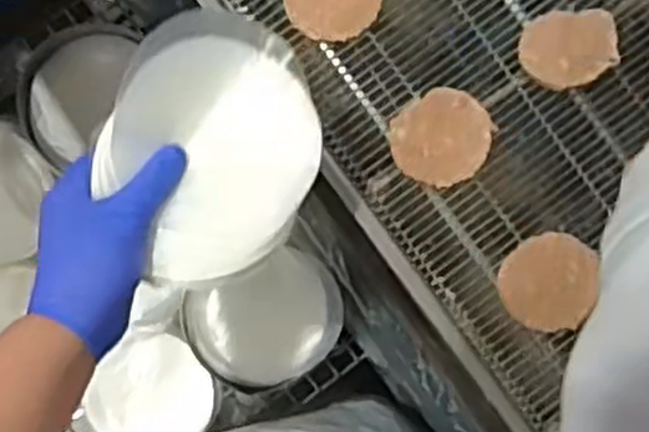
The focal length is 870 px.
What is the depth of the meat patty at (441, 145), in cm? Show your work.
Opposite edges: (386, 135), (494, 134)
Actual size ≈ 7.6 cm
Size in pixels = √((494 − 386)² + (135 − 134)²) = 108 px
Distance = focal length × actual size / size in pixels = 870 × 7.6 / 108 = 61.2 cm
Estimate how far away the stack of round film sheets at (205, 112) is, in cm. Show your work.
Opposite edges: (207, 10), (207, 286)
Actual size ≈ 16.4 cm
Size in pixels = 286 − 10 = 276 px
Distance = focal length × actual size / size in pixels = 870 × 16.4 / 276 = 51.7 cm
